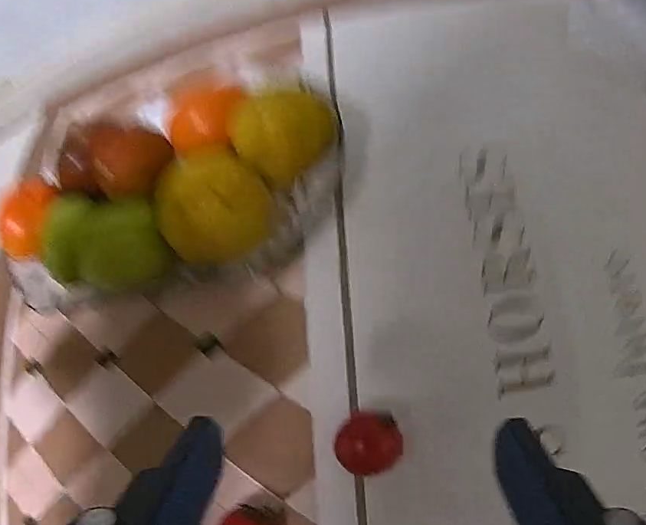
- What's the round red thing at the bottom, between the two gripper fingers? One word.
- Tomato
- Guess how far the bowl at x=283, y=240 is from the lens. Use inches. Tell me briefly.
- 10.4 inches.
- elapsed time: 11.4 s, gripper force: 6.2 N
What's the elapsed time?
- The elapsed time is 11.4 s.
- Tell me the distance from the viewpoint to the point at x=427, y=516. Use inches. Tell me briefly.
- 8.2 inches or so.
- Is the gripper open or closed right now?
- The gripper is open.
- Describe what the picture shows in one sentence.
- A blurry wrist-camera view of a clear bowl of colourful fruit on a checkered surface, next to a white surface with raised lettering and a small round red item near the gripper fingers.
